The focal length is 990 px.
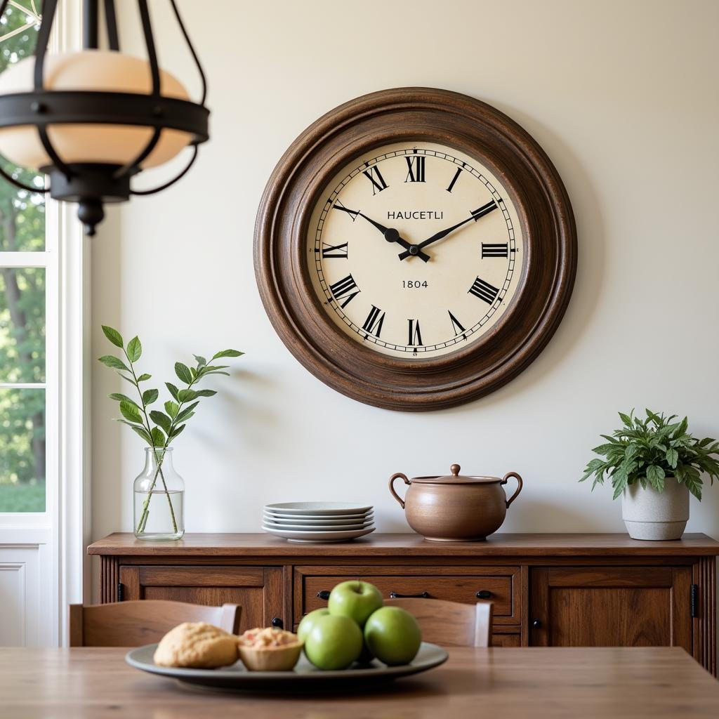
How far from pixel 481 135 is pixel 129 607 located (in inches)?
76.0

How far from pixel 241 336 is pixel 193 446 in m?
0.41

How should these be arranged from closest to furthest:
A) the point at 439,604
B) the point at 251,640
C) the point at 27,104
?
the point at 27,104, the point at 251,640, the point at 439,604

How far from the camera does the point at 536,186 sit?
10.8 feet

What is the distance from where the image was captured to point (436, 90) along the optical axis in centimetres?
328

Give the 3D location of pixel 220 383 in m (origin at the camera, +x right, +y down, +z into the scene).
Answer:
(-0.47, 0.08, 3.34)

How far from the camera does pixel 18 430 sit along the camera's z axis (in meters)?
3.83

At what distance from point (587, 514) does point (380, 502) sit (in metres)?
0.69

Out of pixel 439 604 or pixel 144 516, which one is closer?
pixel 439 604

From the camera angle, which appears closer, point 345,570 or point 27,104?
point 27,104

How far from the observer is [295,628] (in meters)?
2.95

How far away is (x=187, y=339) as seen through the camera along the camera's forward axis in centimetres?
337

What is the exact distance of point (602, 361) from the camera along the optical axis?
130 inches

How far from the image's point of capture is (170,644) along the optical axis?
1.65 metres

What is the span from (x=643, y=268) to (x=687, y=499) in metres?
0.79

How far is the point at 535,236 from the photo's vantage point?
128 inches

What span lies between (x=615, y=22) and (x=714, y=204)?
698mm

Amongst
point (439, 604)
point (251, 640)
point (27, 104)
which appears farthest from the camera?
point (439, 604)

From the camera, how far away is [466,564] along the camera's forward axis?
2.94m

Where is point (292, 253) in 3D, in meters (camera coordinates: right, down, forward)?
(-0.22, -0.36, 3.31)

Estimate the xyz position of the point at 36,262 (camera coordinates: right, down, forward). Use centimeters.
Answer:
(-110, -33, 336)

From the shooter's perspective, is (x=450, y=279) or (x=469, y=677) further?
(x=450, y=279)

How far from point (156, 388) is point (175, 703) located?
1835 mm
